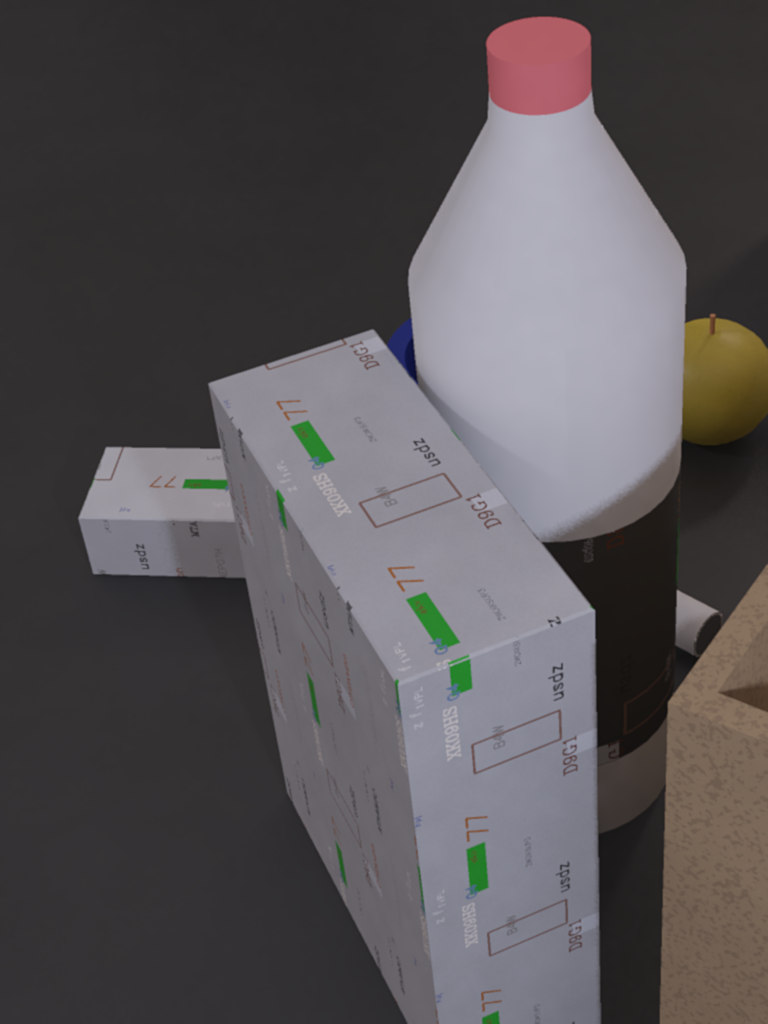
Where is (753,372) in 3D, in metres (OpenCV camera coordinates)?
(0.171, -0.065, 0.812)

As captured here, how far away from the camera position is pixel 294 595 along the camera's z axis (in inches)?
21.81

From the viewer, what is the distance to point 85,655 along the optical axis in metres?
0.78

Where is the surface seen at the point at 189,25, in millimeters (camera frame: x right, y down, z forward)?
(-138, -346, 1246)

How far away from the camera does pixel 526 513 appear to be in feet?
1.87

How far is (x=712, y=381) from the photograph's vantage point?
80.8cm

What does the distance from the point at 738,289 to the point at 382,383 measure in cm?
43.4

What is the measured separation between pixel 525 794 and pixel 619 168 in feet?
0.62

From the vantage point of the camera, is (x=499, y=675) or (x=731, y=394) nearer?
(x=499, y=675)

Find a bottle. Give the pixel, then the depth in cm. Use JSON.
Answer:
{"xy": [569, 371], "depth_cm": 53.0}

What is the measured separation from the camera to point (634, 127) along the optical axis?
1082 mm

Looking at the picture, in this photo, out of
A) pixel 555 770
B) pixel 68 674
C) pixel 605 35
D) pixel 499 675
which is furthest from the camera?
pixel 605 35

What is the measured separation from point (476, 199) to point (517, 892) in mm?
212

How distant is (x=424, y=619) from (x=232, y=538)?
0.32m

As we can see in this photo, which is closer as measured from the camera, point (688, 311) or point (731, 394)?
point (731, 394)

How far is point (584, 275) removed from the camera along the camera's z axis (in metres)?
0.52

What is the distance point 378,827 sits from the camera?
21.72 inches

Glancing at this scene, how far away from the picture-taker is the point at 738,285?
94.5 centimetres
